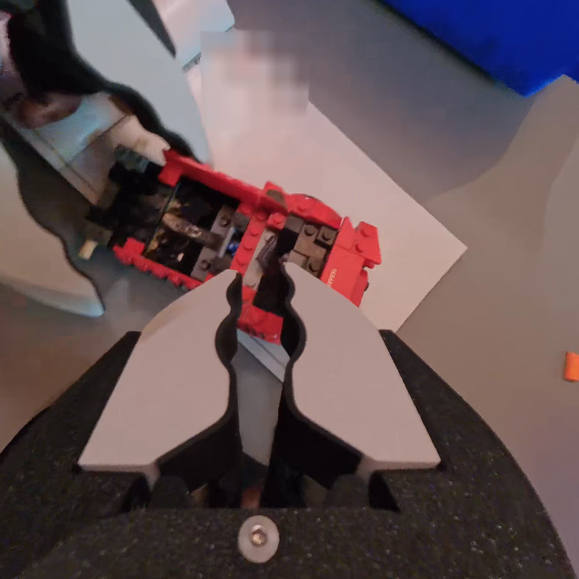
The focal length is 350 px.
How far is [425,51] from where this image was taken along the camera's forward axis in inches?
9.01

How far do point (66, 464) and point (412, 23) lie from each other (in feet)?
0.935

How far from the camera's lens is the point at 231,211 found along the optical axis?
173 millimetres

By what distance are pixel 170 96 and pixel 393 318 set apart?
0.154 meters

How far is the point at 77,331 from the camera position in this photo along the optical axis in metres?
0.165

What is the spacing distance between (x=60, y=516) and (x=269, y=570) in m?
0.035

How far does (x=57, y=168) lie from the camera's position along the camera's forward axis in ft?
0.561

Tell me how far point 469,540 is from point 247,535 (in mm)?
33

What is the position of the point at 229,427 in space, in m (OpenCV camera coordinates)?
(-0.013, 0.029, 0.070)

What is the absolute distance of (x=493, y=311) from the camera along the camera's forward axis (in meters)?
0.214

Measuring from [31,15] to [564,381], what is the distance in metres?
0.303

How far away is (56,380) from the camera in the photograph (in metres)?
0.160

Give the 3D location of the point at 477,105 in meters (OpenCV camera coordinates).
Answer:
(0.115, -0.114, 0.231)

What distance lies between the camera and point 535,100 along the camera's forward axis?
24.0cm

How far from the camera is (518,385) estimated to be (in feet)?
0.692

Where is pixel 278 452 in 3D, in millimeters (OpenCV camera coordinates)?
(-7, 83, 174)

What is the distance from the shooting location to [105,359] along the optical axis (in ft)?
0.268
